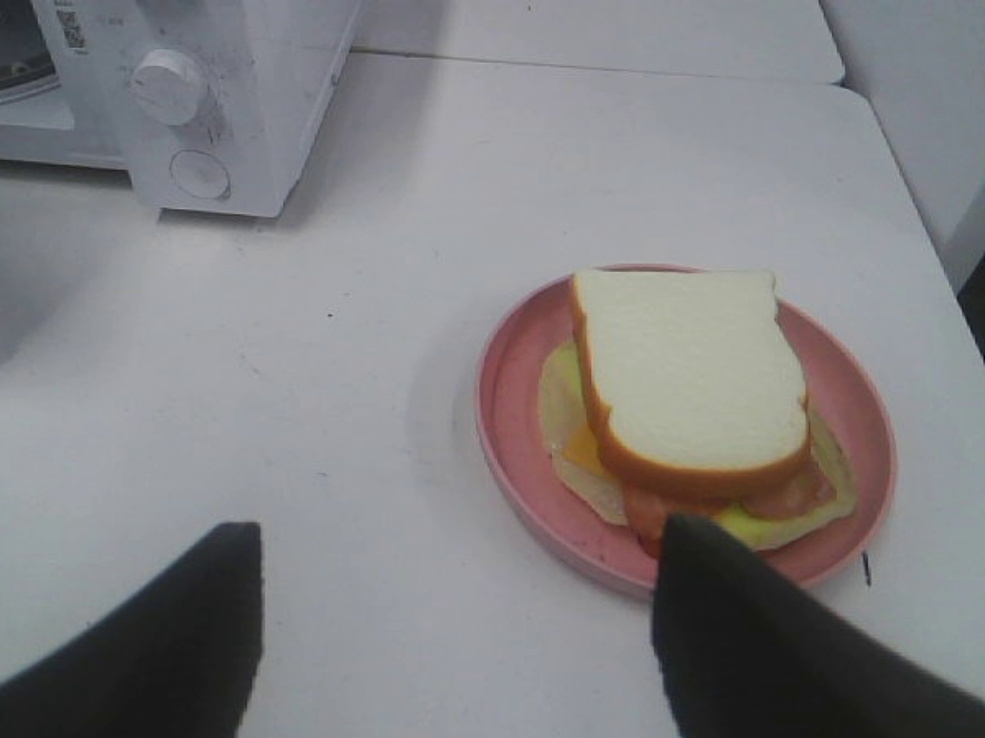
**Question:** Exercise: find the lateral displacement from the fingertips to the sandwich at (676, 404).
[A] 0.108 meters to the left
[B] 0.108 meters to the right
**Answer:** B

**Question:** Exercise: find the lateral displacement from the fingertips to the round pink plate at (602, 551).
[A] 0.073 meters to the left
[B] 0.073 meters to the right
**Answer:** B

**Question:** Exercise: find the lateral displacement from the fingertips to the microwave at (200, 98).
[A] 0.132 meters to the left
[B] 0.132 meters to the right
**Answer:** A

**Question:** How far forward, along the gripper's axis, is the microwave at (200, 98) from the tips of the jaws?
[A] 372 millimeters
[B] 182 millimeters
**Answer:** A

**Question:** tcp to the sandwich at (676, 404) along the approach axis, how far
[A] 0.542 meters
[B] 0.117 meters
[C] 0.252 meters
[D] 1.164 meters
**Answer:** C

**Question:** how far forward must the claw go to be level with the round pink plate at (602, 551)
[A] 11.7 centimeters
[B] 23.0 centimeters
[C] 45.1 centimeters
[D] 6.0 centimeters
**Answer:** B

